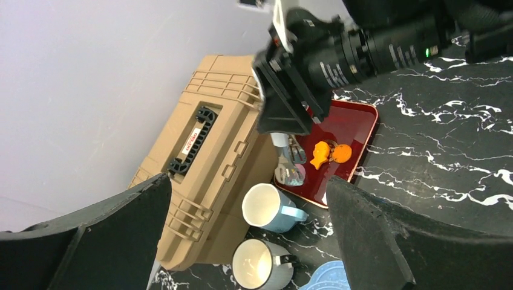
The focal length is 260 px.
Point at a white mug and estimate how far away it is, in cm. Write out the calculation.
Location: (262, 262)
Endpoints: (232, 260), (292, 272)
Size in the image = sqrt((292 - 232)**2 + (272 - 260)**2) = 61 px
True size ~ 11.7 cm
Depth = focal length * true size / size in the image = 260 * 11.7 / 61 = 49.9 cm
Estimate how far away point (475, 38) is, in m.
0.172
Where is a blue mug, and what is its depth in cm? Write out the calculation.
Location: (271, 212)
Endpoints: (247, 192), (290, 229)
Size in the image = sqrt((290 - 247)**2 + (229 - 192)**2) = 57 px
True size ~ 11.3 cm
Depth = focal length * true size / size in the image = 260 * 11.3 / 57 = 51.5 cm
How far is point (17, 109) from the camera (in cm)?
47.7
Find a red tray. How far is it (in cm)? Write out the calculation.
Location: (346, 128)
Endpoints: (302, 198), (353, 102)
Size in the image = sqrt((353 - 302)**2 + (198 - 102)**2) = 109 px
True size ~ 24.2 cm
Depth = focal length * true size / size in the image = 260 * 24.2 / 109 = 57.7 cm
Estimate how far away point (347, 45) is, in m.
0.219
